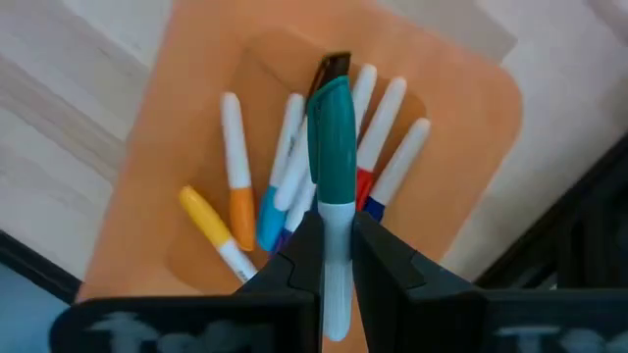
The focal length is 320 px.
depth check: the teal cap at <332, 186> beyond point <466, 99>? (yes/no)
No
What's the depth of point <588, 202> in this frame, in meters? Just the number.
0.169
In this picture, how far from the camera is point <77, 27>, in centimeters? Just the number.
16.9
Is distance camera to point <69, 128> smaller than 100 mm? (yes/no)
No
